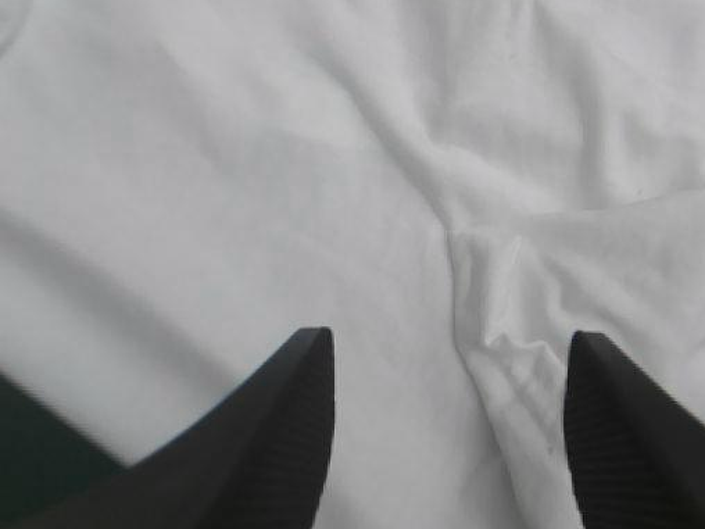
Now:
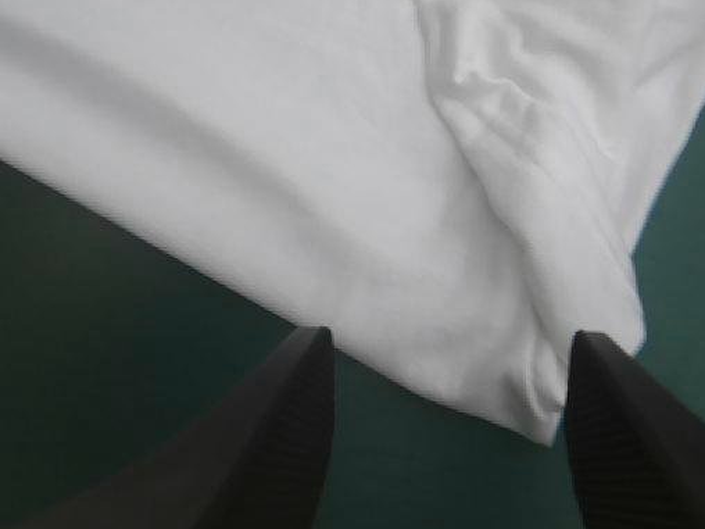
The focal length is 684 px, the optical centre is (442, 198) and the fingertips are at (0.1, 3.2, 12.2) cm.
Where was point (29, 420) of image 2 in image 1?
out of view
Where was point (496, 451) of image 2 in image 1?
out of view
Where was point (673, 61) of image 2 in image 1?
out of view
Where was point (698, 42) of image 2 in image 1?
out of view
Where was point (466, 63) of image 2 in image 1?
[498, 321]
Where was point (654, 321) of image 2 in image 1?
out of view
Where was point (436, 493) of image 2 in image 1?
out of view
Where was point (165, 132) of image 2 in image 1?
[161, 355]
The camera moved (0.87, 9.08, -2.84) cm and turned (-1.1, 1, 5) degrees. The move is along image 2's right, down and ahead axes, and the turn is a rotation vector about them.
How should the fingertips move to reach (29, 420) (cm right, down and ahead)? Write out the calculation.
Same point in image 1: out of view, so can't triangulate
Depth ≈ 27.3 cm
Right of the camera ≈ -16.3 cm
Down from the camera ≈ 8.8 cm
From the fingertips = (right, down, depth) - fingertips = (-16.3, 8.8, 27.3) - (0.1, 3.2, 12.2) = (-16.4, 5.6, 15.1) cm
Would closing now pinch that exact spot? no
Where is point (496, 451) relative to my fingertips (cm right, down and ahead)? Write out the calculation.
Same point in image 1: out of view, so can't triangulate
Depth ≈ 25.9 cm
Right of the camera = (x - centre x) × depth / focal length = (496 - 442) × 25.9 / 684 = 2.0 cm
Down from the camera = (y - centre y) × depth / focal length = (451 - 198) × 25.9 / 684 = 9.6 cm
From the fingertips = (right, down, depth) - fingertips = (2.0, 9.6, 25.9) - (0.1, 3.2, 12.2) = (1.9, 6.4, 13.7) cm
Would closing now pinch that exact spot? no
